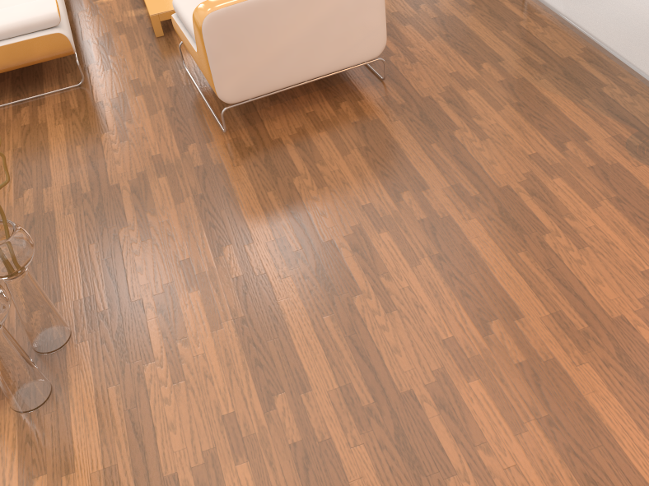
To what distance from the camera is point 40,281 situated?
301 cm

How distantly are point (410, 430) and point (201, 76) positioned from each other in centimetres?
254

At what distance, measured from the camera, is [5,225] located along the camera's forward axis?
2.41 m

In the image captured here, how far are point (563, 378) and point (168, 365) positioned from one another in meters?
1.36

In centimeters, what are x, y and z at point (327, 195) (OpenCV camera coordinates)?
(1, -21, 321)

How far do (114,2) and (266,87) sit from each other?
202 cm

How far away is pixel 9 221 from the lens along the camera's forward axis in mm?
2440

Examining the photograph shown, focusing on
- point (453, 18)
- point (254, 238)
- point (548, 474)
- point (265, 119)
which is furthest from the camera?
point (453, 18)

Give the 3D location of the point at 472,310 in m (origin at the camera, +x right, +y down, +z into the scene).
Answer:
(0.54, 0.24, 2.65)

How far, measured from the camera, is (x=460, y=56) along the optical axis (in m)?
3.95

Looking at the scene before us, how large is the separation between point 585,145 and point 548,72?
0.64 m

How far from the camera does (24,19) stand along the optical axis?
3889 millimetres

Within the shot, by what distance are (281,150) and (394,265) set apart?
3.16ft

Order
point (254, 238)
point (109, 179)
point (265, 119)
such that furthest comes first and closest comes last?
1. point (265, 119)
2. point (109, 179)
3. point (254, 238)

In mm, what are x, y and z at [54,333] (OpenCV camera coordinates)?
(-987, 331, 2680)

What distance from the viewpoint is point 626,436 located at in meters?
2.23

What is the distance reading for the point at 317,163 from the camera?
3390mm

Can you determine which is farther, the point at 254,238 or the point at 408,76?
the point at 408,76

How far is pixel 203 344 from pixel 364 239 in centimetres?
78

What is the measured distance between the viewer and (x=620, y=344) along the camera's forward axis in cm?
247

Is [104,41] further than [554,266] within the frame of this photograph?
Yes

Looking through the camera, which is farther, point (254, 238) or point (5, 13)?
point (5, 13)

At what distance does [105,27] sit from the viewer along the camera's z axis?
4.68 meters
